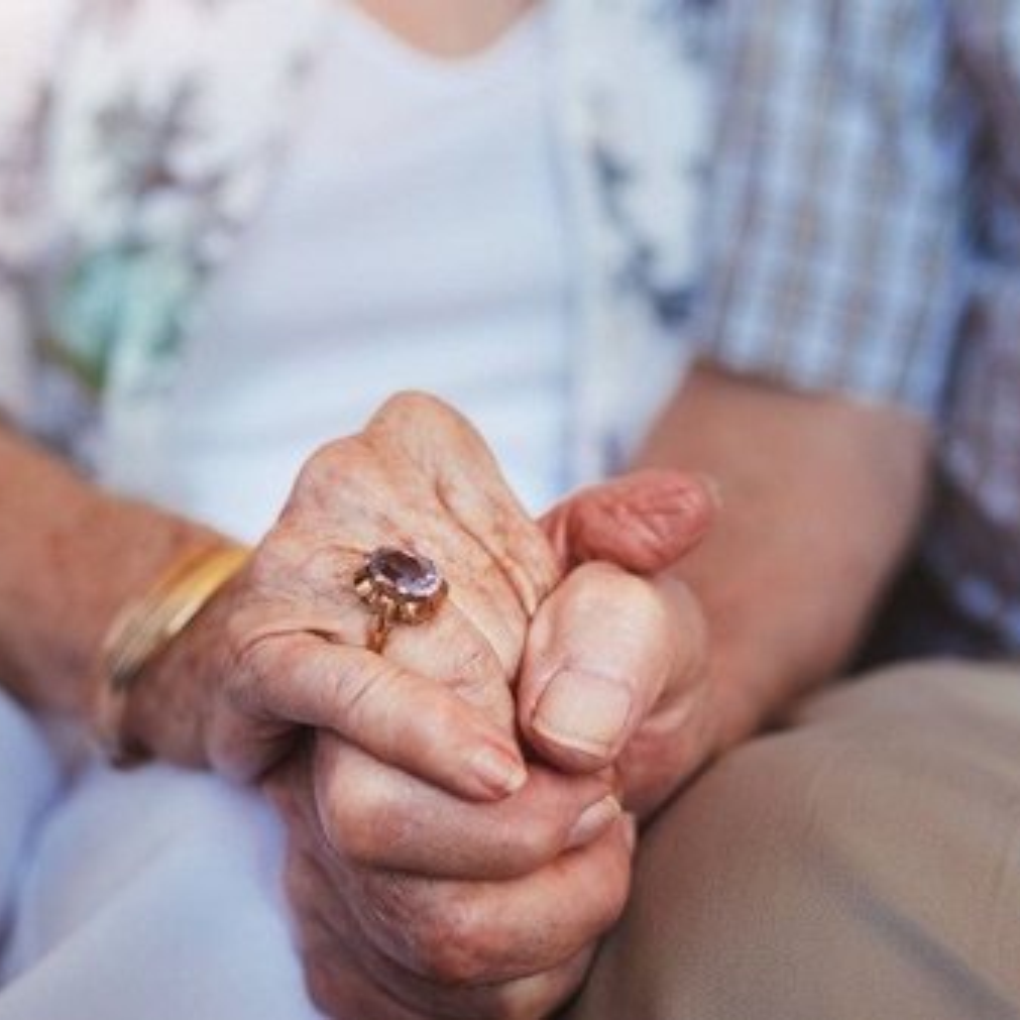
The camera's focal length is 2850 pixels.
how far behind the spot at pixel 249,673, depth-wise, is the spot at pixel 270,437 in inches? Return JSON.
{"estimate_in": 5.3}
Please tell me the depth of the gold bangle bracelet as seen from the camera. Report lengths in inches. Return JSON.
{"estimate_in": 23.9}
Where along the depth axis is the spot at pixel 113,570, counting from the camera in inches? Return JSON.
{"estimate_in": 24.7}
